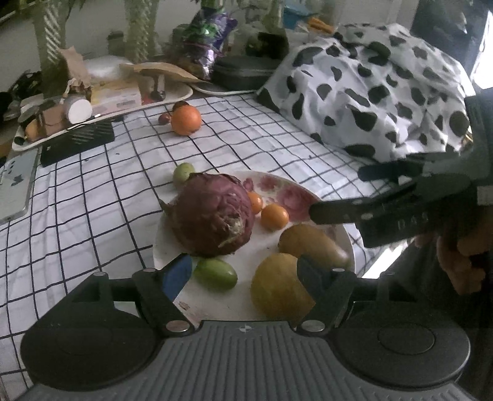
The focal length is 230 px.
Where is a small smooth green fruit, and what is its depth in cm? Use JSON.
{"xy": [214, 273], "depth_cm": 19.0}
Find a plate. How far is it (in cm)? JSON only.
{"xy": [197, 302], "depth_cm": 18.3}
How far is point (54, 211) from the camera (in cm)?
22.3
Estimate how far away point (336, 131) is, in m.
0.422
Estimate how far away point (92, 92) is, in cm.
37.5
